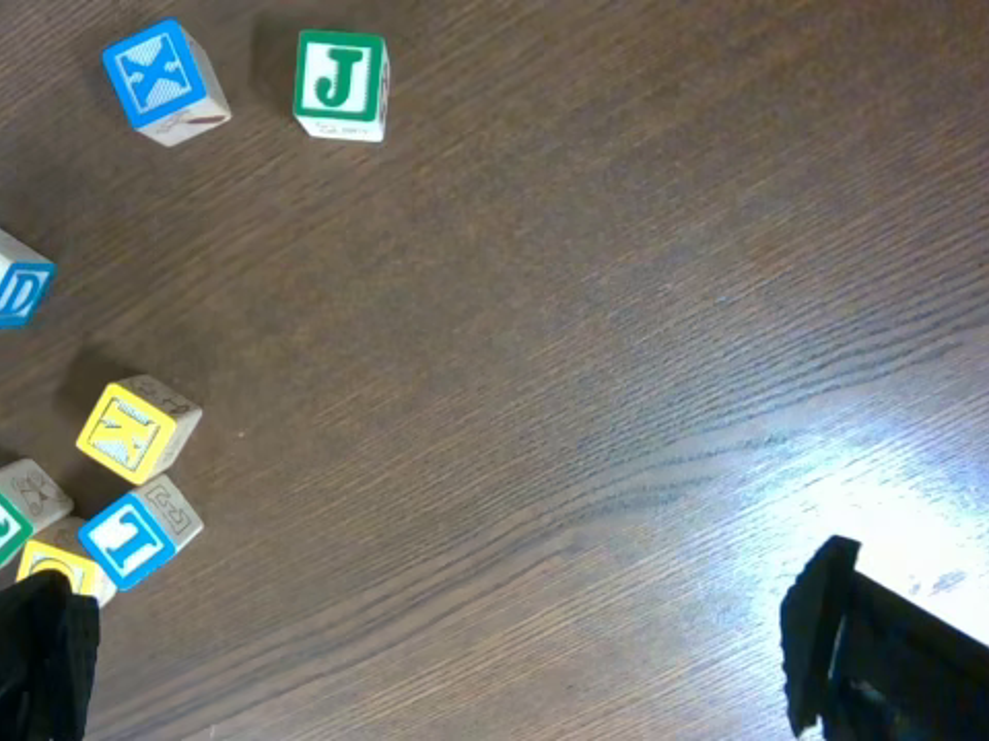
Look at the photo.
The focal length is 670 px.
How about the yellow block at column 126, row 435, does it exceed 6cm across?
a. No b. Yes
a.
